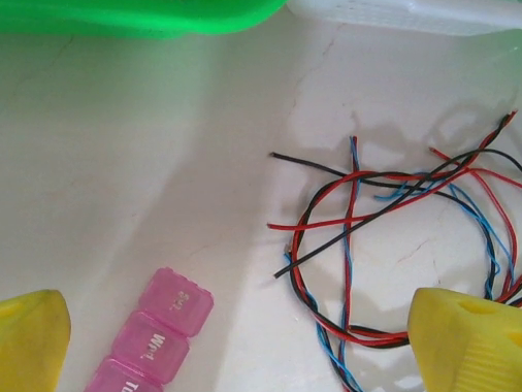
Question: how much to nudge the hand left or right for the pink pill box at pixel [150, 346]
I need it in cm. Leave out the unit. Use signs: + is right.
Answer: -4.9

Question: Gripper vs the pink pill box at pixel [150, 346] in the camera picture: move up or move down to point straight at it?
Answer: down

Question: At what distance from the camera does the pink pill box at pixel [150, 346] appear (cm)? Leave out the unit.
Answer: 23.0

